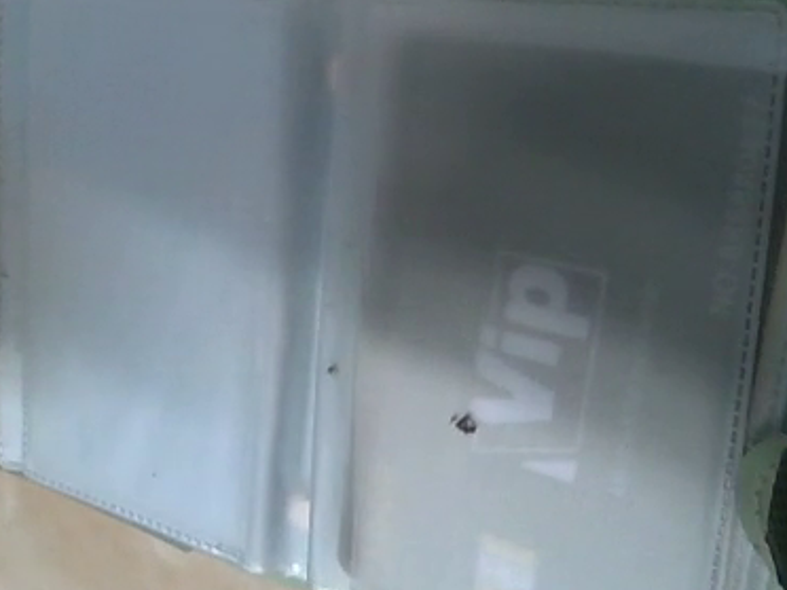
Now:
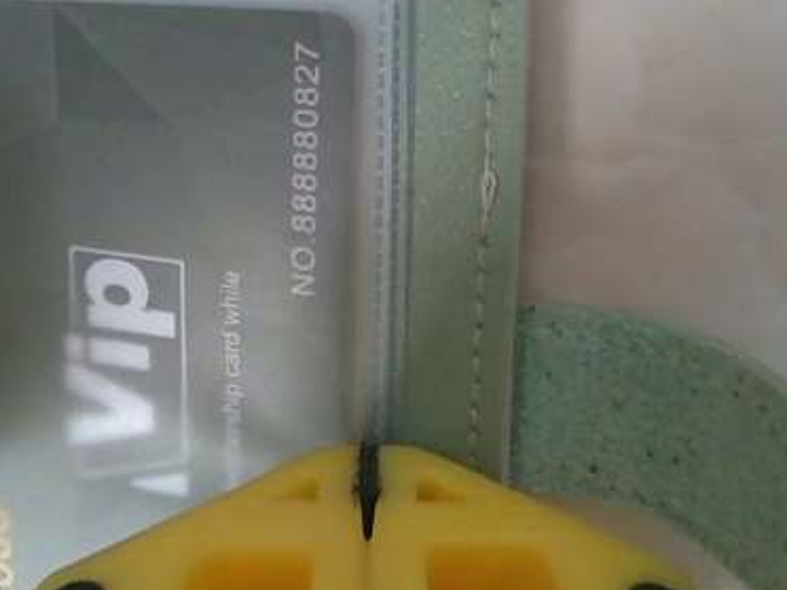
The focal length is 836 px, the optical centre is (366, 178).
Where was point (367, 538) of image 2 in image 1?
on the gripper
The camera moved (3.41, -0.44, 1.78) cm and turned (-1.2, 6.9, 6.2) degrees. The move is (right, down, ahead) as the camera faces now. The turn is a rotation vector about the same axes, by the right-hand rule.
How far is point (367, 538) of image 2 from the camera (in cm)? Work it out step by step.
Same point in image 1: it moves with the camera, so can't triangulate
Depth by eye ~ 7.1 cm
